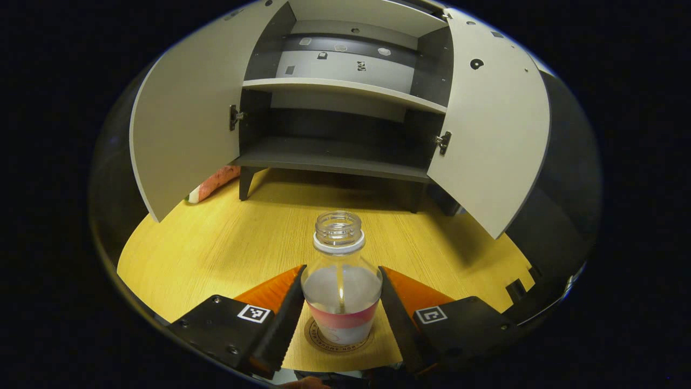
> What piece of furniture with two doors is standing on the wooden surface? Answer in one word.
cabinet
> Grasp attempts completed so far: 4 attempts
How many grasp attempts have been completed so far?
4 attempts
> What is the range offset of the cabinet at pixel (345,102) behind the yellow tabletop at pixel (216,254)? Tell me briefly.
Roughly 9.6 in farther from the camera.
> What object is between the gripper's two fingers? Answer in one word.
bottle
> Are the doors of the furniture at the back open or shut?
wide open
